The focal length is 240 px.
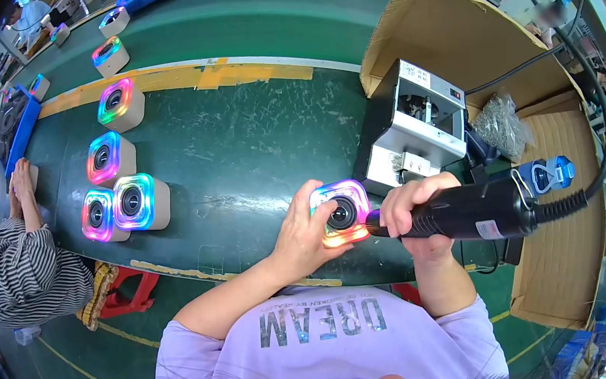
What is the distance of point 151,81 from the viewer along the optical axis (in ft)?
1.312

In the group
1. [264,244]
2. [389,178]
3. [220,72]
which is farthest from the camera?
[220,72]

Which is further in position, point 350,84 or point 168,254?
point 350,84

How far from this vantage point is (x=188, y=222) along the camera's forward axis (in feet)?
1.212

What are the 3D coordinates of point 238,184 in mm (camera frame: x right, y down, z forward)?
(-109, -9, 387)

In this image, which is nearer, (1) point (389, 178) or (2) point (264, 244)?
(1) point (389, 178)

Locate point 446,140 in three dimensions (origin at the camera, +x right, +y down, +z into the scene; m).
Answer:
(0.194, -0.069, 0.272)

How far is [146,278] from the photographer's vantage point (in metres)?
0.804

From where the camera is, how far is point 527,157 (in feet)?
1.397

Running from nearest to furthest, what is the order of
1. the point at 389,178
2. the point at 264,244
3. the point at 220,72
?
the point at 389,178
the point at 264,244
the point at 220,72

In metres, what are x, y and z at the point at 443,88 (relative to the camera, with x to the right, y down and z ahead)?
(0.211, -0.157, 0.286)

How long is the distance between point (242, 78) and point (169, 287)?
1.004 metres

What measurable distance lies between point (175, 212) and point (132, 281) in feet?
2.312

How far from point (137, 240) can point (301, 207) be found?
0.325 meters

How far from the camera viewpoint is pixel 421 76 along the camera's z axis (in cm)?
28.4

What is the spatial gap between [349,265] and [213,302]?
23.1 centimetres

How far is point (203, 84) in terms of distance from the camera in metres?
0.409

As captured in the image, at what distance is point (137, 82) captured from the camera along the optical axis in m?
0.396

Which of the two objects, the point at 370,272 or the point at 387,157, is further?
the point at 370,272

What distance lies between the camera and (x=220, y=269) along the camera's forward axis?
1.181 ft

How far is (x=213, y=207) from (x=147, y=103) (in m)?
0.284

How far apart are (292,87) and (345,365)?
45.3 centimetres

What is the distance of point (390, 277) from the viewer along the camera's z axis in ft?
1.248
